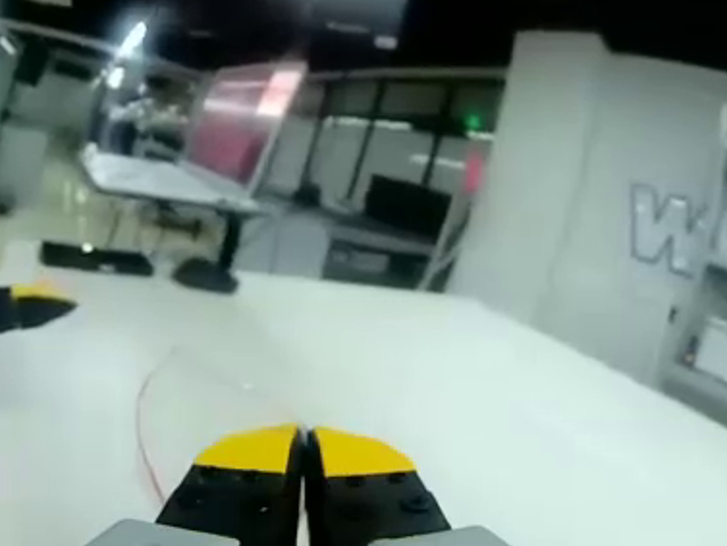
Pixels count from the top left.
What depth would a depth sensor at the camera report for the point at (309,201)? 2.77 m
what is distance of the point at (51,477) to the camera 0.16 m
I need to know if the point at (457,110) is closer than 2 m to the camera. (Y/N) N
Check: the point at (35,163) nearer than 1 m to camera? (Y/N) N
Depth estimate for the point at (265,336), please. 0.49 m
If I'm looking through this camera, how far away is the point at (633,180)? 2.29 m
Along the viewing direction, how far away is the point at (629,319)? 2.24 m
